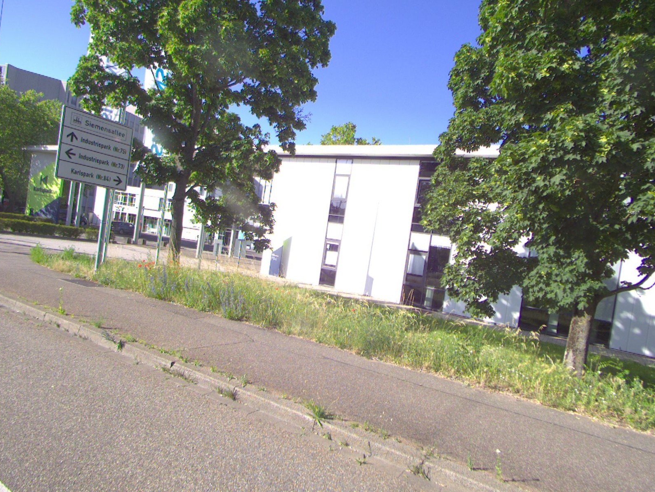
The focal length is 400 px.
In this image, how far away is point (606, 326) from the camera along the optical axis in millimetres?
17162

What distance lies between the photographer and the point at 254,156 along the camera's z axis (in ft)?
41.6

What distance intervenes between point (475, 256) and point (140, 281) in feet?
25.5

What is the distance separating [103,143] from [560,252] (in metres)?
11.3

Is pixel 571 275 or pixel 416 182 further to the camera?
pixel 416 182

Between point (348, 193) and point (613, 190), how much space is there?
59.0ft

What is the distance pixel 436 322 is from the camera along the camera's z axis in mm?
16556

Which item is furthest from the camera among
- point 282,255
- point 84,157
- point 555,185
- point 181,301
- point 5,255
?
point 282,255

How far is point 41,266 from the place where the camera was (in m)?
12.4

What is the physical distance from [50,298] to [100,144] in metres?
5.27

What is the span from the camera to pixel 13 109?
1766 inches

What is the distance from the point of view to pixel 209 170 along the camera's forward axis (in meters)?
14.8

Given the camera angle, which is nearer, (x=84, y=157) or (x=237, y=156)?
(x=84, y=157)

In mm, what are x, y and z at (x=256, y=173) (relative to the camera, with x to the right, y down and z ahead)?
(-2487, -2451, 14330)

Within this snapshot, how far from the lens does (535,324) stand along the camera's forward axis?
2121 cm

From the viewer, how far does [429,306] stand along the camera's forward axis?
71.7 feet

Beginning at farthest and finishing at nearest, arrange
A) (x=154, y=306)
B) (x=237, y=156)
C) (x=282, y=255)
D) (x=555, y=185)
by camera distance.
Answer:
(x=282, y=255) > (x=237, y=156) > (x=154, y=306) > (x=555, y=185)

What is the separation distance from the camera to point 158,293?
910cm

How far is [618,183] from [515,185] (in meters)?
1.78

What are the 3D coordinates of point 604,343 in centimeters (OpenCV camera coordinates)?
(1198, 407, 1727)

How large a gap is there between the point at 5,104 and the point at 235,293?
52.1m

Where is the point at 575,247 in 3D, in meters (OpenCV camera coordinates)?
(3.98, 0.03, 6.43)

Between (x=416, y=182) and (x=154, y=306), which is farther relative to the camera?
(x=416, y=182)
